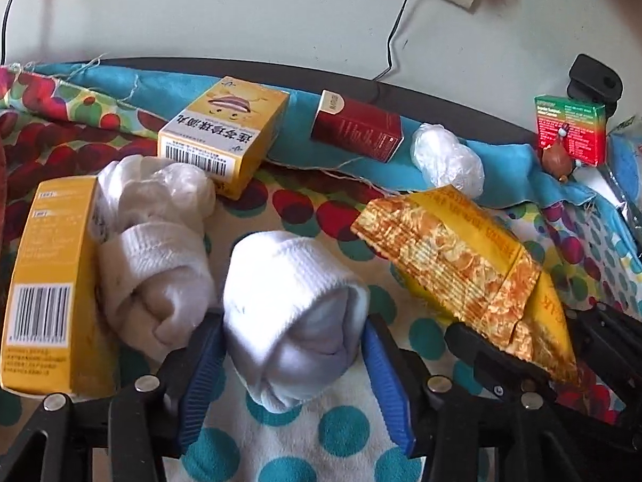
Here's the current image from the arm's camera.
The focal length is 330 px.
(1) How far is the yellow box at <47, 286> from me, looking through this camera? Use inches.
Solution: Its depth is about 3.4 inches.
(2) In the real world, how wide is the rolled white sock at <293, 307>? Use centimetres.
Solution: It measures about 4.8 centimetres.
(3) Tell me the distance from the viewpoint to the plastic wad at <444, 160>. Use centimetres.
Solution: 19.9 centimetres from the camera.
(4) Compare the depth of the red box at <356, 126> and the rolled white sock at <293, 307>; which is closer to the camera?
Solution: The closer one is the rolled white sock.
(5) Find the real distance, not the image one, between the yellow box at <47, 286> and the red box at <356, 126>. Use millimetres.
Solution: It's about 200 millimetres.
